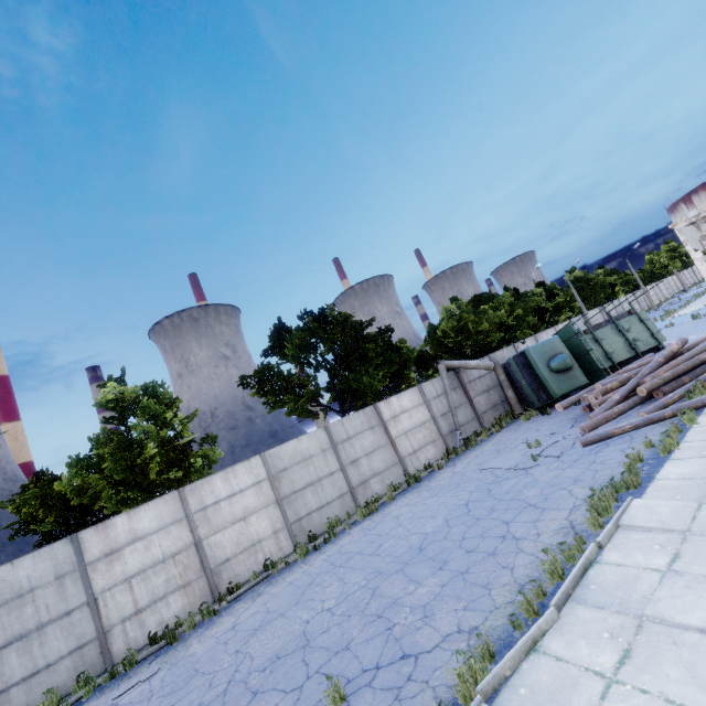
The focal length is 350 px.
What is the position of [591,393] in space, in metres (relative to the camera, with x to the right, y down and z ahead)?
(9.58, 1.62, 14.16)

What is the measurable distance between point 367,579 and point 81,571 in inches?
325

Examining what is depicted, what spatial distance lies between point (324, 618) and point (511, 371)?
15.4 metres

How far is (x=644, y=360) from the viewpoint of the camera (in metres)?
14.8

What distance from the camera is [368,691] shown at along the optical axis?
16.9 ft

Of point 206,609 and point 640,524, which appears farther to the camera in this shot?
point 206,609

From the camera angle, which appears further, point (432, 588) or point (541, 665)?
point (432, 588)

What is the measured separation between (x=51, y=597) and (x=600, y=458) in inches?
608

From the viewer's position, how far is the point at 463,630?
18.1 feet

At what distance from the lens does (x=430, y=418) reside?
18.0m

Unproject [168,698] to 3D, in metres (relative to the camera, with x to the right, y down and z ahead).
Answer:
(-3.73, 6.98, 7.12)

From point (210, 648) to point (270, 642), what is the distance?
81.9 inches

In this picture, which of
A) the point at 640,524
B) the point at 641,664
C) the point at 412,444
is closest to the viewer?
the point at 641,664

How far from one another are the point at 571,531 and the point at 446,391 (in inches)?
468

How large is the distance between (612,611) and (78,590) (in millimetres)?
12705

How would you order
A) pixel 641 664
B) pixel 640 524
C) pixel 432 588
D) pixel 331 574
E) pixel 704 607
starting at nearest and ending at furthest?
pixel 641 664 → pixel 704 607 → pixel 640 524 → pixel 432 588 → pixel 331 574

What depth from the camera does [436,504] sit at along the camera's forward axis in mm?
11500

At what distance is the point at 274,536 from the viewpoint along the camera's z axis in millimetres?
12672

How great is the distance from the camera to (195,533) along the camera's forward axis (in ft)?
38.0

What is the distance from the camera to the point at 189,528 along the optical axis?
456 inches

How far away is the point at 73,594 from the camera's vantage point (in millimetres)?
9820

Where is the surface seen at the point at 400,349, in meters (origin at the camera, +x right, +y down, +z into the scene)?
(2.95, -0.24, 21.73)

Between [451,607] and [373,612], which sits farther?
[373,612]
